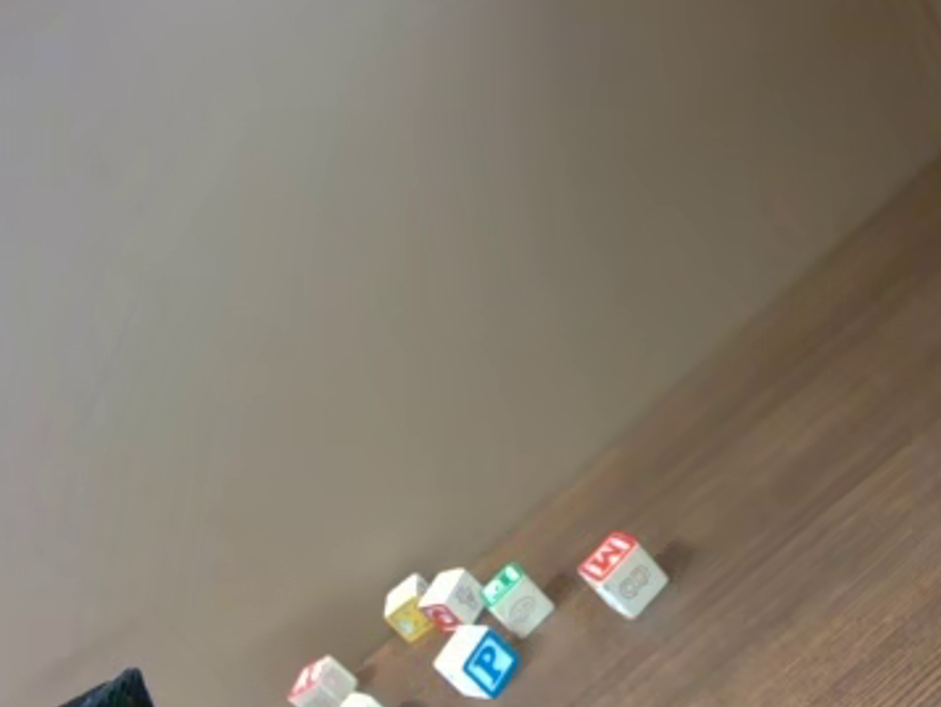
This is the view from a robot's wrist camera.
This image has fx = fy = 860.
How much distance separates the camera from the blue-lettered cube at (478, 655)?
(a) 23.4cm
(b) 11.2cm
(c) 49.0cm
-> (c) 49.0cm
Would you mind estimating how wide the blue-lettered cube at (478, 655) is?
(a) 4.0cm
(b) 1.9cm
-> (a) 4.0cm
